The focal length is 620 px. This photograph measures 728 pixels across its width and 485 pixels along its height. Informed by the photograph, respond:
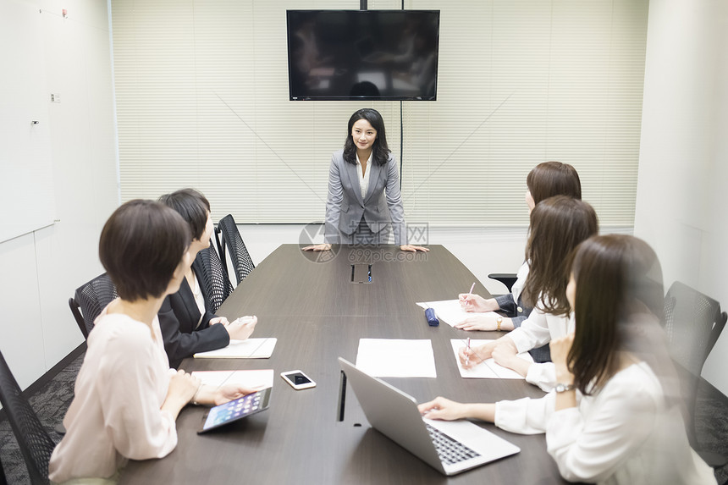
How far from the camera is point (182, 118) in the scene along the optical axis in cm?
494

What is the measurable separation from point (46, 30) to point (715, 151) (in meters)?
3.60

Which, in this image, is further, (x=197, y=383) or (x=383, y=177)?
(x=383, y=177)

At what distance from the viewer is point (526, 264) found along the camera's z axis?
242 centimetres

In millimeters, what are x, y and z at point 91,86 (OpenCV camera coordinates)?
(-1926, -1102, 4422)

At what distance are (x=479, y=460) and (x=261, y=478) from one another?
486 millimetres

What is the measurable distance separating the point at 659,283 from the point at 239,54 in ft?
13.8

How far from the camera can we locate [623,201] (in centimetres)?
507

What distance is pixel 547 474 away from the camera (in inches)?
53.7

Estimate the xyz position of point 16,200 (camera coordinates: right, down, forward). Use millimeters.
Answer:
(-1867, -227, 3357)

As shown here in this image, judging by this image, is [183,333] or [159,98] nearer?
[183,333]

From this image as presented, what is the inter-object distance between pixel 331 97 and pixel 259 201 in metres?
1.08

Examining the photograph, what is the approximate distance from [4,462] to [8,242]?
1.13m

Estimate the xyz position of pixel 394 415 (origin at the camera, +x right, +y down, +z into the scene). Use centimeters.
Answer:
(7, 38, 138)

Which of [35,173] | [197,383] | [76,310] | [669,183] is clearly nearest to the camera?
[197,383]

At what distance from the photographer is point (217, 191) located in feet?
16.6

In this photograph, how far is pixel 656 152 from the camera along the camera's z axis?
3258 millimetres

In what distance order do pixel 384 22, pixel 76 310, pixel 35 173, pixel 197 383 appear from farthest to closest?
pixel 384 22 → pixel 35 173 → pixel 76 310 → pixel 197 383

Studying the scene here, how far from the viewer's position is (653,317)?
1.10 m

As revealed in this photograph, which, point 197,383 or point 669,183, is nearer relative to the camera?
point 197,383

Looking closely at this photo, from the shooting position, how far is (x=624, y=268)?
1.17m

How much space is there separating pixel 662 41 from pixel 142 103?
3689 millimetres

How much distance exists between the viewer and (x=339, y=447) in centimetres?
148
